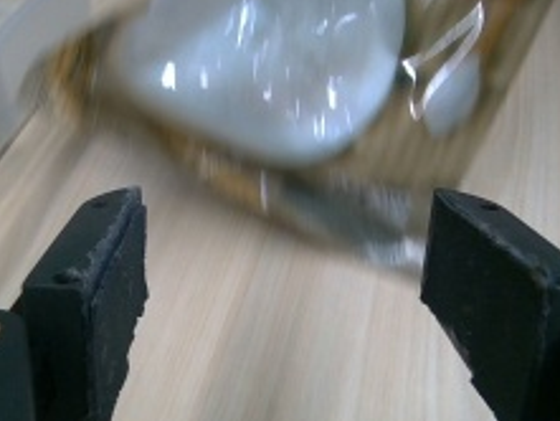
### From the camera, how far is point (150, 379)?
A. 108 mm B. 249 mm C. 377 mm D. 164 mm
D

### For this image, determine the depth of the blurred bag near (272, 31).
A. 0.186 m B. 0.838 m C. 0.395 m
A

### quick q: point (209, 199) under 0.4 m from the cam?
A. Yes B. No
A

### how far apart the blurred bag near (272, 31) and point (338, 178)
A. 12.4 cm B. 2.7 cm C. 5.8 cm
C

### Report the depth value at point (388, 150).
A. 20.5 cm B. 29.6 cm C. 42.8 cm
A

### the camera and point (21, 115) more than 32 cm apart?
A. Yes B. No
B

